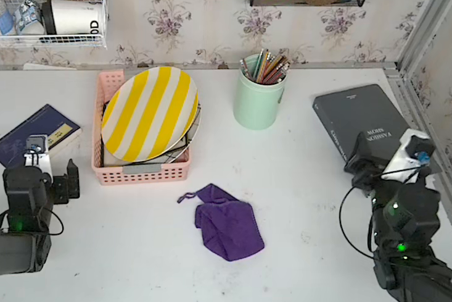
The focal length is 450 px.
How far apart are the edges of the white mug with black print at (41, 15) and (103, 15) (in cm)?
12.7
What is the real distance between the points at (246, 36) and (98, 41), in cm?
43.5
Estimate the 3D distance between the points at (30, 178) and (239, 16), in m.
0.69
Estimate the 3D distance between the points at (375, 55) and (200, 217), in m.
0.72
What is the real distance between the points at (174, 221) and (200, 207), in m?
0.06
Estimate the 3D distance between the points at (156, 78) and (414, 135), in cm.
58.4
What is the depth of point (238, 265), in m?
0.88
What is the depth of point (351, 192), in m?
0.72
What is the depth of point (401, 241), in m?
0.65
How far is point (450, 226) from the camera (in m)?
0.93
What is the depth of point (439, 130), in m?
1.14
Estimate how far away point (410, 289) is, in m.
0.62
